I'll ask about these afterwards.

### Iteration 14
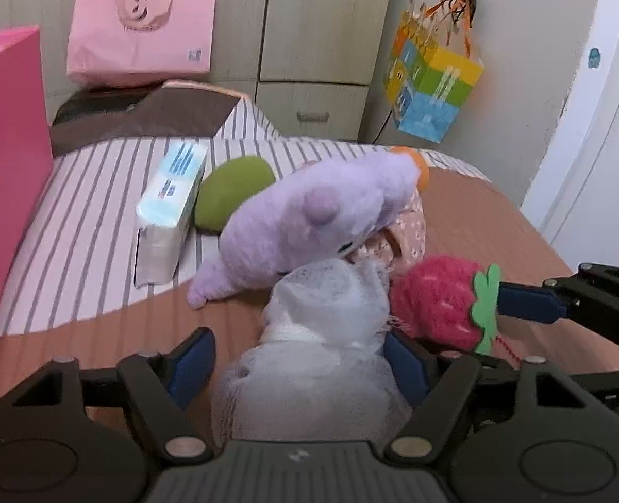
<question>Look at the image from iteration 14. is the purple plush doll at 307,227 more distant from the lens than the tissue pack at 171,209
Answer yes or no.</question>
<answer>No</answer>

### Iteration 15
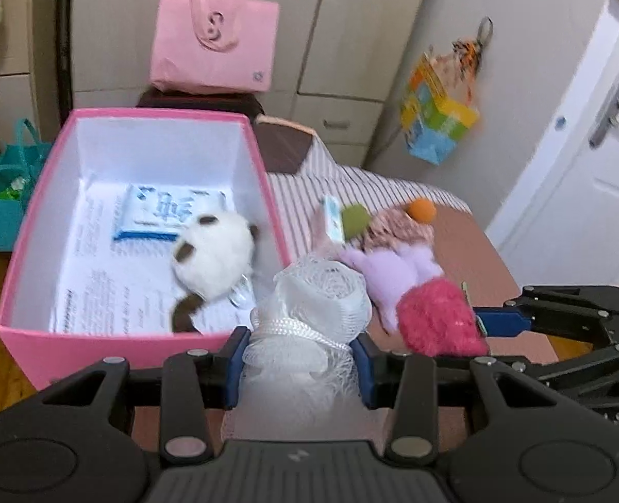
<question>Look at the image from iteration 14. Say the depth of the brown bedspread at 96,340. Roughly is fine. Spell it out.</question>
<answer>One hundred fifty-one millimetres</answer>
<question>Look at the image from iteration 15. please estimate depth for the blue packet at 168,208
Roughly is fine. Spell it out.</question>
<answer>Four hundred eight millimetres</answer>

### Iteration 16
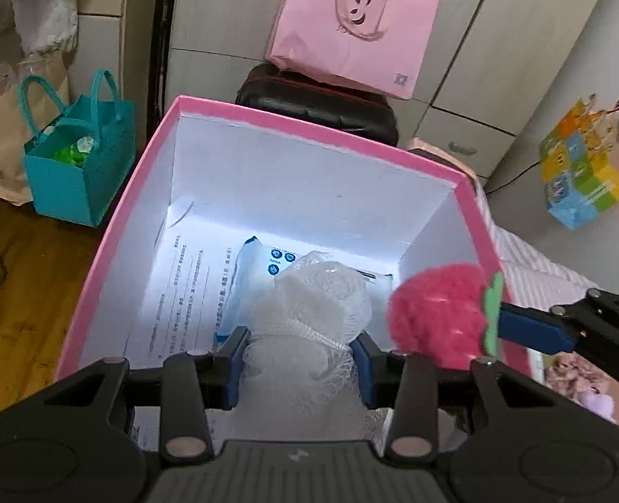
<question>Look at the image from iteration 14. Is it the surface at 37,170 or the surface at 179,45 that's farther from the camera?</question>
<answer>The surface at 179,45</answer>

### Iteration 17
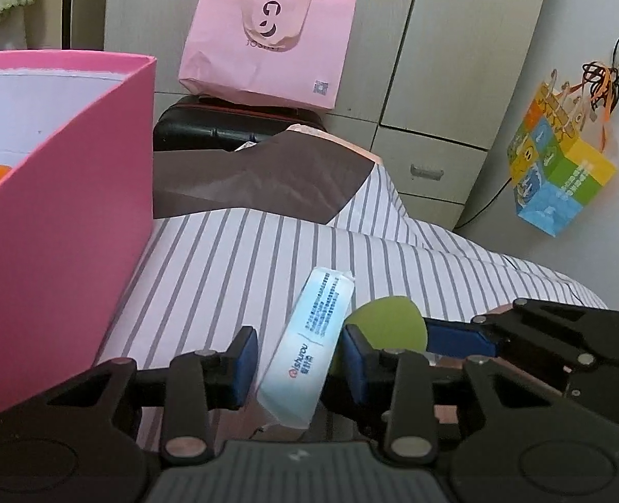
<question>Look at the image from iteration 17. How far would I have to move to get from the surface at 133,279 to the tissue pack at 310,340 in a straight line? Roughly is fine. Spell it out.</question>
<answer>One hundred nineteen millimetres</answer>
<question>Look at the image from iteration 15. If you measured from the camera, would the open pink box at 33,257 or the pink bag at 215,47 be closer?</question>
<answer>The open pink box</answer>
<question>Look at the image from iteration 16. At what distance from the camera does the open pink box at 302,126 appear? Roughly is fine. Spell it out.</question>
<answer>Two hundred thirty-one millimetres</answer>
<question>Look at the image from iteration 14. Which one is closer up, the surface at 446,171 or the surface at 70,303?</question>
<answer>The surface at 70,303</answer>
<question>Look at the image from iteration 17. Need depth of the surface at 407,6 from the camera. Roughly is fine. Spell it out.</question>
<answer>Seven hundred twenty-five millimetres</answer>
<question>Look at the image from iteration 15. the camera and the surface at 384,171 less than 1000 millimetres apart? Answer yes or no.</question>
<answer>No</answer>
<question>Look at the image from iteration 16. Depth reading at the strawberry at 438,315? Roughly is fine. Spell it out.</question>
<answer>One hundred thirty-eight millimetres</answer>
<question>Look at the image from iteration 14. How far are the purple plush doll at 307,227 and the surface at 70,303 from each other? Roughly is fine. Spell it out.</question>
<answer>One hundred twenty-four millimetres</answer>
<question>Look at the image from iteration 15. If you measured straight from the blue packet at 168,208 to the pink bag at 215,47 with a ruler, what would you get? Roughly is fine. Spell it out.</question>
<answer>Six hundred fifty-four millimetres</answer>
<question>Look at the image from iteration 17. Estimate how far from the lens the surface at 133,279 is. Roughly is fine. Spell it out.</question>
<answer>One hundred ninety-eight millimetres</answer>
